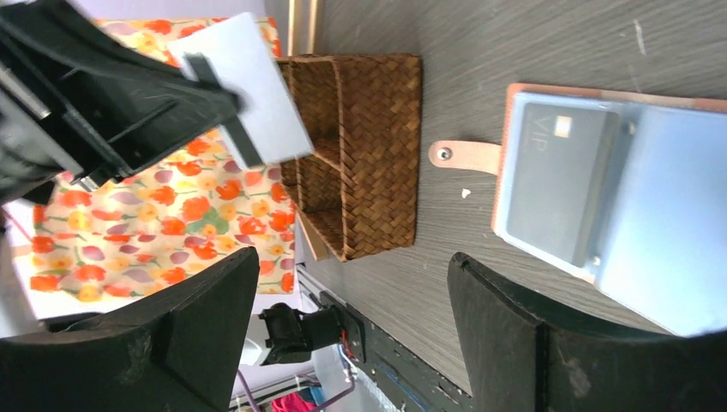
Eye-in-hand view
> What is the direct line distance between the point at (60, 344) and the holder near (651, 215), in m? Return JSON.
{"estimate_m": 0.206}
> What is the direct line distance between the point at (435, 63) and the VIP card near (558, 181), in m? Return JSON.
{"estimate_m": 0.152}
> What is the direct line distance between the point at (367, 125) and the point at (213, 390), in m? Return JSON.
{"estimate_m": 0.248}
> What is the direct line distance between the point at (162, 340) and the point at (682, 44), in m? Return JSON.
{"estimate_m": 0.215}
> Depth reading at the VIP card near (558, 181), in m? Return JSON.
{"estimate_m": 0.203}
> please estimate depth for the holder near (651, 215)
In m, please. Return JSON.
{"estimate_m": 0.163}
